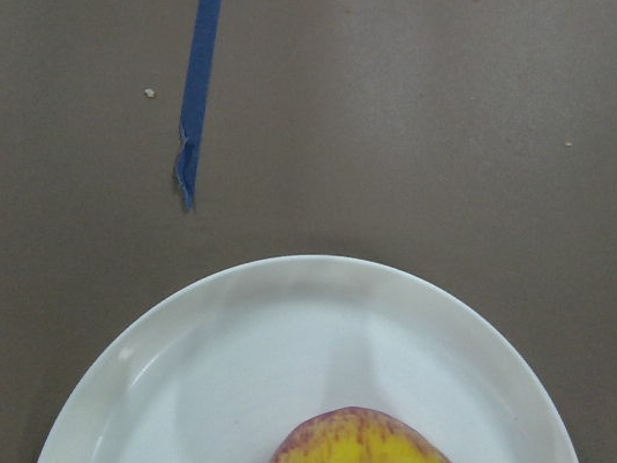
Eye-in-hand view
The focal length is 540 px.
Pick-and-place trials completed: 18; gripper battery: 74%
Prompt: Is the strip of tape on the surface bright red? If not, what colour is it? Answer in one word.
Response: Blue

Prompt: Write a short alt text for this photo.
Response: A yellow and red fruit-like object sits on a white plate on a brown surface with a strip of blue tape.

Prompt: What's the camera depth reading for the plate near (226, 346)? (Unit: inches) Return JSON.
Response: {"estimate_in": 7.7}

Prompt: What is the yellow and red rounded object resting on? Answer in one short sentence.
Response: It is resting on a white plate.

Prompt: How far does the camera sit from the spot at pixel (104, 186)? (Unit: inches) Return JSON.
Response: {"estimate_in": 8.3}

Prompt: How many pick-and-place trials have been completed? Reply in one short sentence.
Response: 18 pick-and-place trials have been completed.

